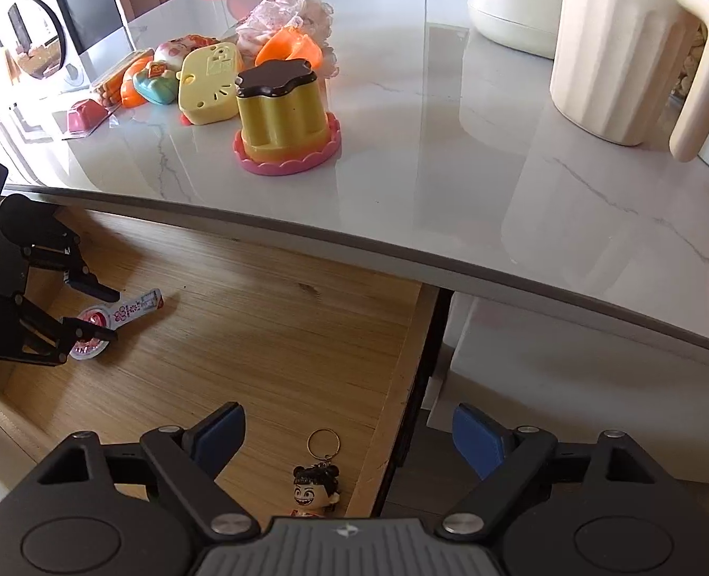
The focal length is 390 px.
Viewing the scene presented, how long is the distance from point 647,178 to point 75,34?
2007mm

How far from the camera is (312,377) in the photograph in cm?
31.3

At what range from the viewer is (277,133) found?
173 mm

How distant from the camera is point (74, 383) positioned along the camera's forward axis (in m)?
0.311

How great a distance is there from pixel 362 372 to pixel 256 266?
0.129 m

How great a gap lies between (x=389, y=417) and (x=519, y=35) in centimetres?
30.9

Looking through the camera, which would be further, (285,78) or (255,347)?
(255,347)

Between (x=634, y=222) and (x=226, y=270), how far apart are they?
0.329 m

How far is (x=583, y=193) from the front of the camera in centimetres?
17.3

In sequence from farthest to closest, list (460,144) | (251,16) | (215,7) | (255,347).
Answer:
(215,7) → (255,347) → (251,16) → (460,144)

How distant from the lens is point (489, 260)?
0.152 meters

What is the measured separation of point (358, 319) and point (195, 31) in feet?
1.251

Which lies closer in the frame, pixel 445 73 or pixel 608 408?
pixel 608 408

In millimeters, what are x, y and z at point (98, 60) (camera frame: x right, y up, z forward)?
(-337, 313, 378)

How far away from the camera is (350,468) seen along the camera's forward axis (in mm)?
270

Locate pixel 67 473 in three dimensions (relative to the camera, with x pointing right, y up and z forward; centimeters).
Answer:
(-6.0, -3.7, 5.9)

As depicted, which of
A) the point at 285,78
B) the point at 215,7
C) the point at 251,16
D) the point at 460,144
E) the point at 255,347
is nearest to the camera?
the point at 285,78

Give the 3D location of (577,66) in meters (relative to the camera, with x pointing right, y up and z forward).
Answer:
(0.131, 0.133, 0.178)

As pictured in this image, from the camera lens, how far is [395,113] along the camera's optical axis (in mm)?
214

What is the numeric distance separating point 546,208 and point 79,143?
1.068 ft

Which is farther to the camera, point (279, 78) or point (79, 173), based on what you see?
point (79, 173)

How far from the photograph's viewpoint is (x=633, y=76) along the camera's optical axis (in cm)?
15.3

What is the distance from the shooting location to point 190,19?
1.336ft
